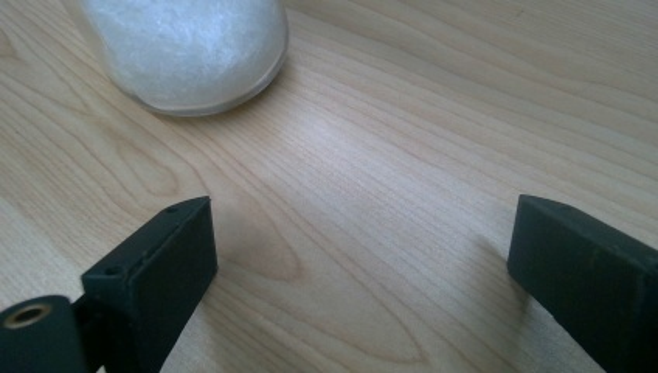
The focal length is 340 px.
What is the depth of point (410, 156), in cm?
14.4
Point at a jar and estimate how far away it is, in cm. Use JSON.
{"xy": [190, 53], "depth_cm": 12.4}
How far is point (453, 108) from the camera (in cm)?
15.8
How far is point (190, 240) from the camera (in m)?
0.078
